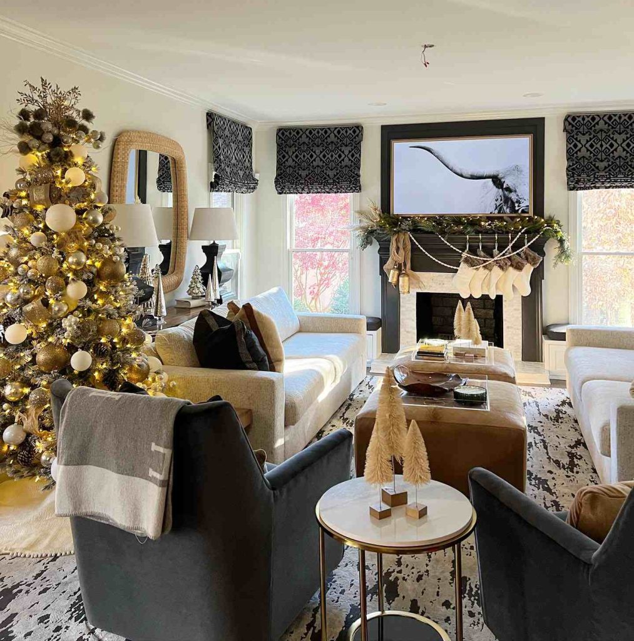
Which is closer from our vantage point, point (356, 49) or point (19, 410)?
point (19, 410)

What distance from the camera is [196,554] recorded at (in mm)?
1677

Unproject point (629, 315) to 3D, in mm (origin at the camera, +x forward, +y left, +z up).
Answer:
(5906, -3032, 45)

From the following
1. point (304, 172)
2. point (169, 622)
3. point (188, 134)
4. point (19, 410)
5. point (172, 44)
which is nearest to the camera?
point (169, 622)

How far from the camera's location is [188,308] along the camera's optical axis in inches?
191

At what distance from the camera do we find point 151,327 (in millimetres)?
4215

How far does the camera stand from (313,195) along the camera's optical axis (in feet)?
21.9

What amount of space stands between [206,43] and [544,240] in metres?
3.68

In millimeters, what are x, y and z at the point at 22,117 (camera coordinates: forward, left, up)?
(3018, 1456, 1005)

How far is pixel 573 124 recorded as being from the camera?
574 cm

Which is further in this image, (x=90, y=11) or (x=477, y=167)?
(x=477, y=167)

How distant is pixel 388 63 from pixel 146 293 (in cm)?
227

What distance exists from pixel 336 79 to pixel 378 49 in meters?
0.82

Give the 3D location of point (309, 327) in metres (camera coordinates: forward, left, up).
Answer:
(5.56, 0.07, -0.06)

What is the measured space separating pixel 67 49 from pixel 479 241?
155 inches

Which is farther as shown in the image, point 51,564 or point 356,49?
point 356,49

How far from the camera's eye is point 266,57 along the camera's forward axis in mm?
3959

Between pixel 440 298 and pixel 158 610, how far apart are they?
498cm

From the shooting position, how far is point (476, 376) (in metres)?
4.04

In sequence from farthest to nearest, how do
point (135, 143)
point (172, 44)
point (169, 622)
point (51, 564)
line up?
point (135, 143) → point (172, 44) → point (51, 564) → point (169, 622)

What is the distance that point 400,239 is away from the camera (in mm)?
6129

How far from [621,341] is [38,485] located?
13.6ft

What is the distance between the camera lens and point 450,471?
3012 millimetres
